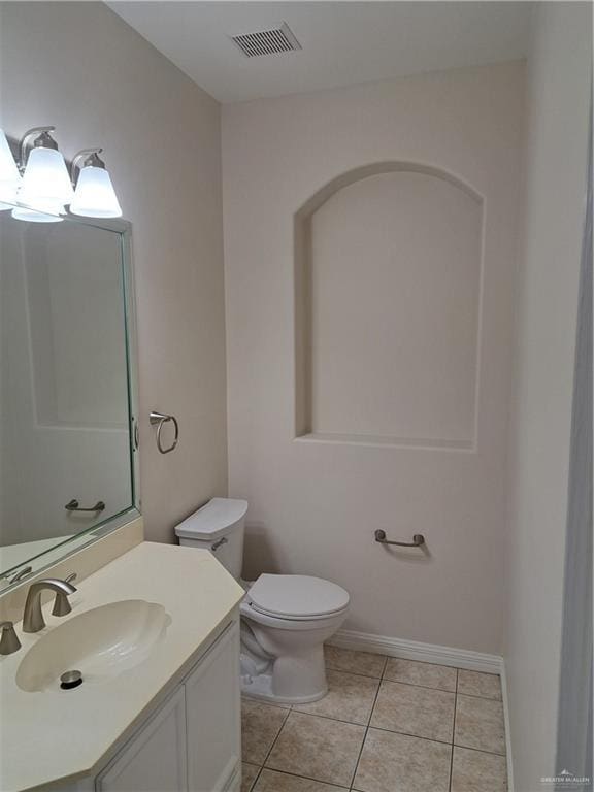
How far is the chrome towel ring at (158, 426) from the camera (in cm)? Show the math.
Endpoints: (153, 411), (166, 454)
Actual size: about 18.2 cm
Size in the image = sqrt((166 - 153)^2 + (454 - 411)^2) = 45 px
Focal length: about 530 px
Depth = focal length * actual size / size in the image = 530 * 18.2 / 45 = 214.4 cm
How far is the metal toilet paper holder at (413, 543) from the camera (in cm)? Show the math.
Endpoints: (374, 536), (425, 542)
Actual size: about 24.4 cm
Size in the image = sqrt((425 - 374)^2 + (542 - 536)^2) = 51 px
Depth = focal length * actual size / size in the image = 530 * 24.4 / 51 = 253.6 cm
